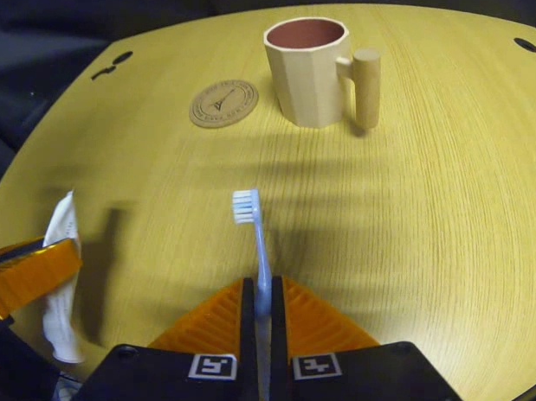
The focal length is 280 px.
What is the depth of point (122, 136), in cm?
32.9
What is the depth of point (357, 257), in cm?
17.6
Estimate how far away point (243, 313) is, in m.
0.10
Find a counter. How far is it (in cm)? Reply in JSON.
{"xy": [483, 207], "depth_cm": 16.5}
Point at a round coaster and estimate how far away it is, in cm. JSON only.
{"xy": [223, 103], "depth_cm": 31.3}
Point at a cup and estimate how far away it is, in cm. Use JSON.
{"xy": [308, 71], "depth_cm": 20.4}
